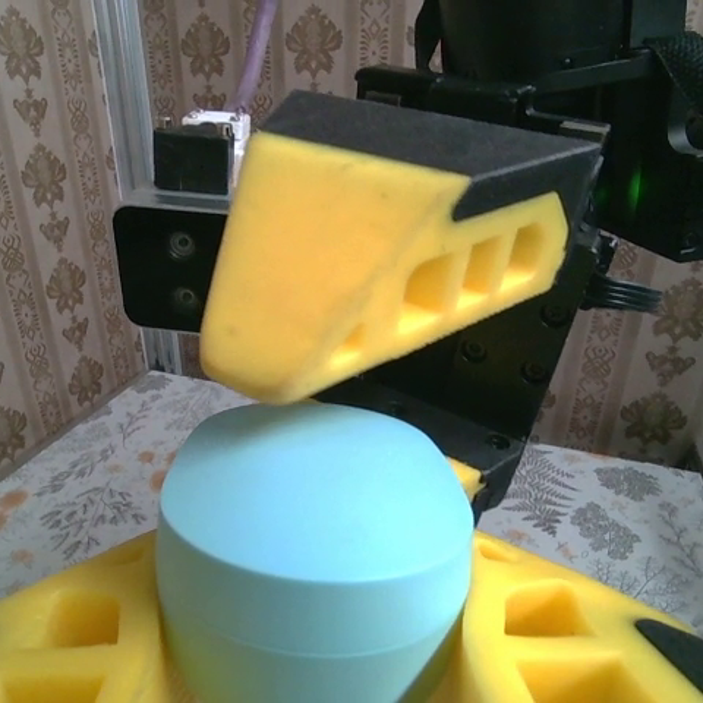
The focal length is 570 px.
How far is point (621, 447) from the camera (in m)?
0.690
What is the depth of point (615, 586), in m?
0.473
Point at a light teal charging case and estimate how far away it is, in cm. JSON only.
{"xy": [314, 538], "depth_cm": 5.8}
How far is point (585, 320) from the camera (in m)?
0.646
